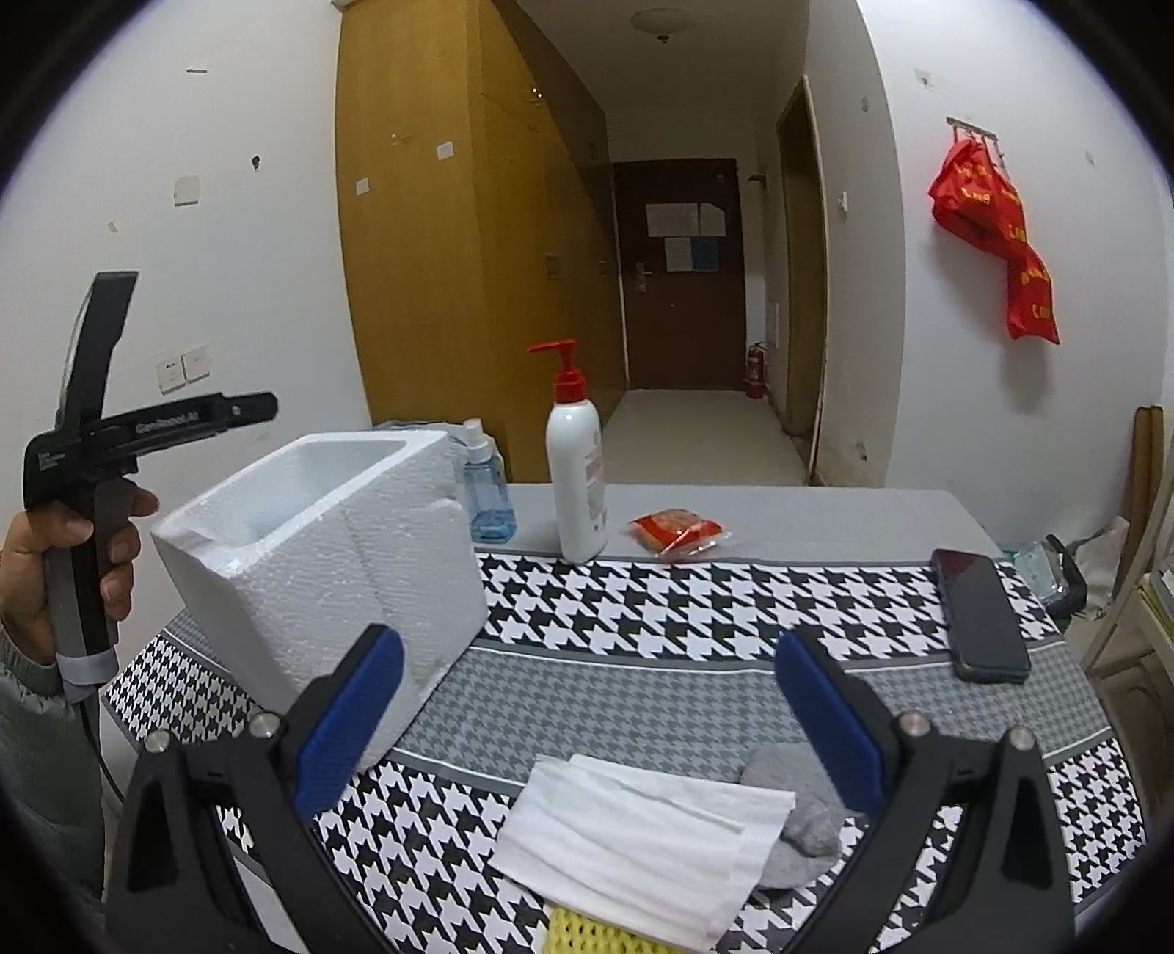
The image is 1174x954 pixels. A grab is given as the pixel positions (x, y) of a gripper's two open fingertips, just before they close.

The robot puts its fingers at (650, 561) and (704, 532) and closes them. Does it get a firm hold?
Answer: Yes

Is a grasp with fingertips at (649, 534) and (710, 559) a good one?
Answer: No

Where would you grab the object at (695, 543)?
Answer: [[647, 558], [733, 536]]

